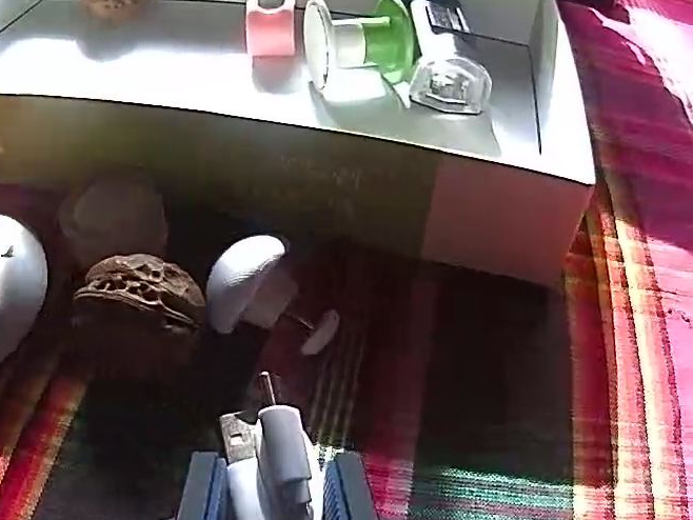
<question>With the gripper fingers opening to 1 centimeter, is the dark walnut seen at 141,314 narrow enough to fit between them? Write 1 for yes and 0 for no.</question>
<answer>0</answer>
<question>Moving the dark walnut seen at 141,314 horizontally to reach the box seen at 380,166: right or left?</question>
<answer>right</answer>
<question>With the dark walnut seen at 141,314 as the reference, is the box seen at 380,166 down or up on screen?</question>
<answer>up</answer>
